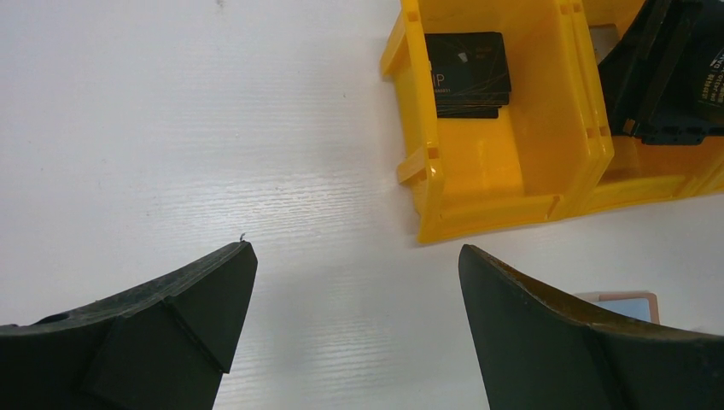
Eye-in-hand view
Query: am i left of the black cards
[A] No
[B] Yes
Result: [B]
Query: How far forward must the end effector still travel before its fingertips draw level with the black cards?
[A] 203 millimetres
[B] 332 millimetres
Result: [A]
